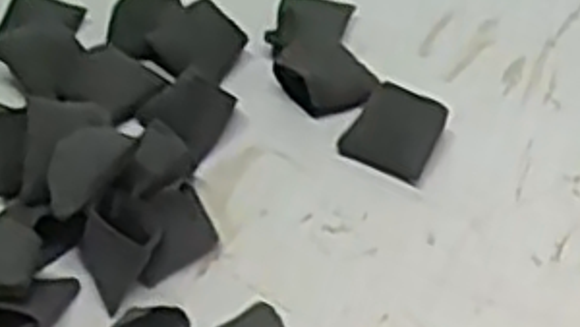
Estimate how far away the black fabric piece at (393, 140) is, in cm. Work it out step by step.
Edges: (356, 117), (434, 151)
Real span ≈ 3.7 cm
Span in the image = sqrt((434 - 356)^2 + (151 - 117)^2) = 85 px
Focal length ≈ 1180 px
Distance = focal length * real span / span in the image = 1180 * 3.7 / 85 = 51.4 cm
